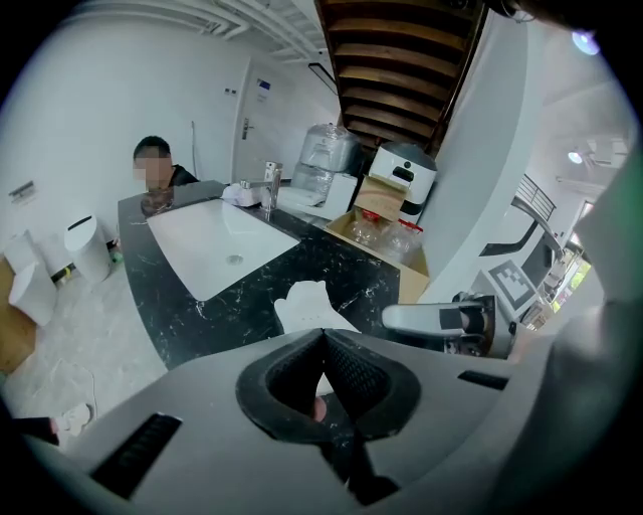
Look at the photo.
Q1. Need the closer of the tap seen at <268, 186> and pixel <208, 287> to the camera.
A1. Pixel <208, 287>.

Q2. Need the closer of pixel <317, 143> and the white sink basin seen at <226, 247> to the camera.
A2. The white sink basin seen at <226, 247>.

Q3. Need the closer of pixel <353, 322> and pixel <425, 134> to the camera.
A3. Pixel <353, 322>.

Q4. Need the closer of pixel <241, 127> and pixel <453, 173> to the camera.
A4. Pixel <453, 173>.

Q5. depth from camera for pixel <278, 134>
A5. 95.6 in.

